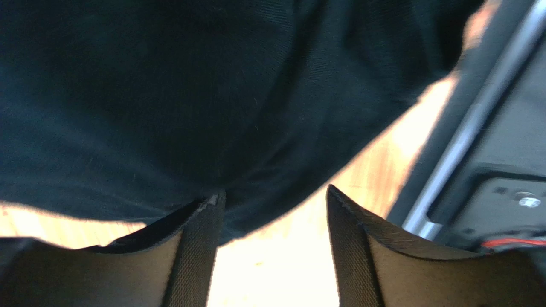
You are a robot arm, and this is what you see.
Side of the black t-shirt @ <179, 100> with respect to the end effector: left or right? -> left
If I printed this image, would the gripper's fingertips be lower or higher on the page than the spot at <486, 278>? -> higher
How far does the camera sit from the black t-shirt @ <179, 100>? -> 13.9 cm
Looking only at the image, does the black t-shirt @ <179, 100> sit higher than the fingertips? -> yes
